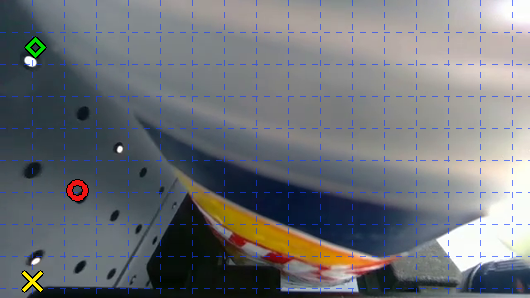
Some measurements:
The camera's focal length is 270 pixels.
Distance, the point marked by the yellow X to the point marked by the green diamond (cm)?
8.1 cm
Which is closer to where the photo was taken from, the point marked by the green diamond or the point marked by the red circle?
the point marked by the green diamond
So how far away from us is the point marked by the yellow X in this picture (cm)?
9.7 cm
